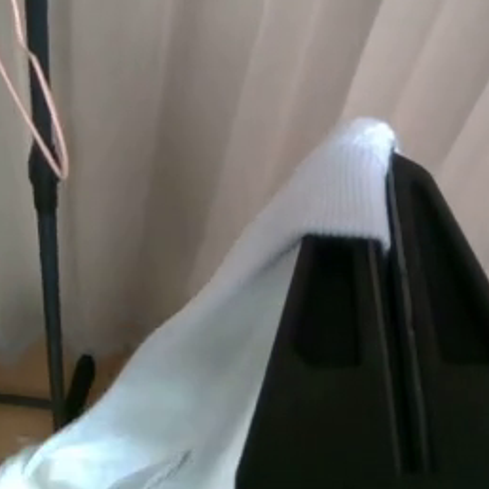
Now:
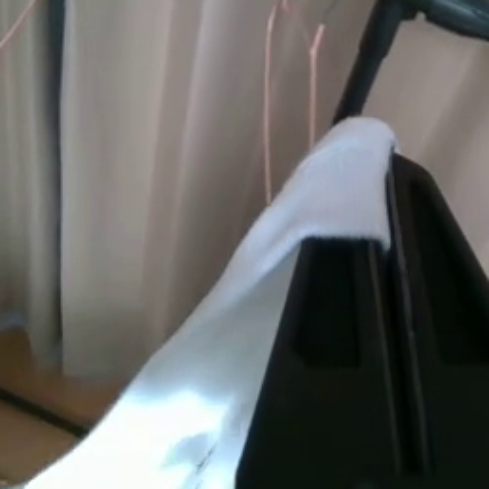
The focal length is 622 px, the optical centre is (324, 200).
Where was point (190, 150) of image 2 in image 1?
out of view
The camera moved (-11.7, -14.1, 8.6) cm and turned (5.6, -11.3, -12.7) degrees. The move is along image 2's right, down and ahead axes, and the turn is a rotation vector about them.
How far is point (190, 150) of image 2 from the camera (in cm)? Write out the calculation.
In image 1: out of view, so can't triangulate
Estimated depth ≈ 82.1 cm
